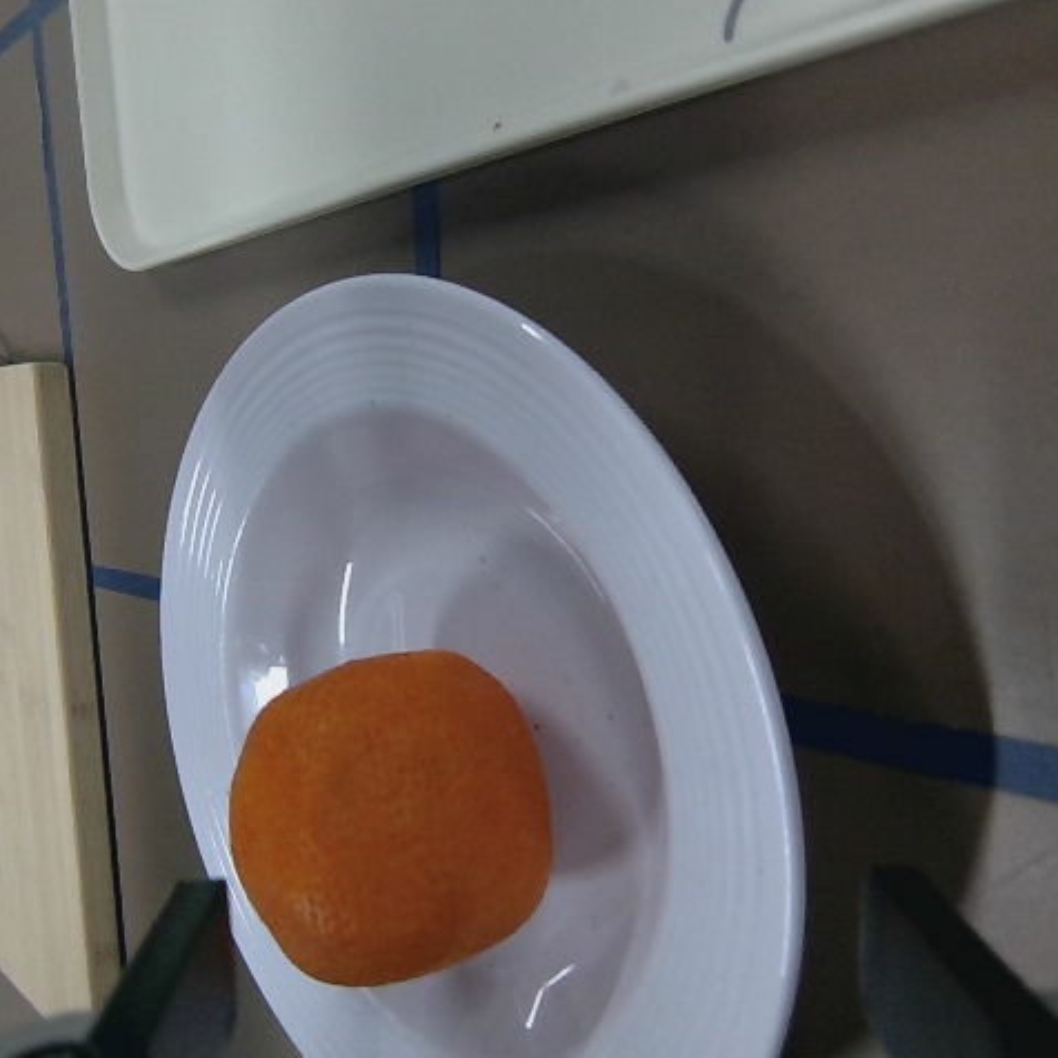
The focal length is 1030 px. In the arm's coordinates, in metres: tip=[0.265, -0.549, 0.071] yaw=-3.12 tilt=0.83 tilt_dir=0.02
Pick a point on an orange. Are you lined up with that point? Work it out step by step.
Orange: at (396, 814)
Going straight down, the gripper lands at: (695, 833)
Gap right in the image ≈ -0.051 m
Gap up in the image ≈ -0.002 m
Image right, in the arm's axes = (cos(yaw), sin(yaw)) = (cos(-3.12), sin(-3.12)) = (-1.000, -0.022)
Image up, in the arm's axes = (-sin(yaw), cos(yaw)) = (0.022, -1.000)
Move = gap right × image right + gap up × image up = -0.051 × (-1.000, -0.022) + (-0.002) × (0.022, -1.000) = (0.051, 0.003) m
New position = tip + move = (0.265, -0.549) + (0.051, 0.003) = (0.316, -0.546) m
Distance to move = √(0.051² + 0.003²) = 0.051 m
Lined up (within 0.02 m)? 0.051 ≥ 0.02, so no
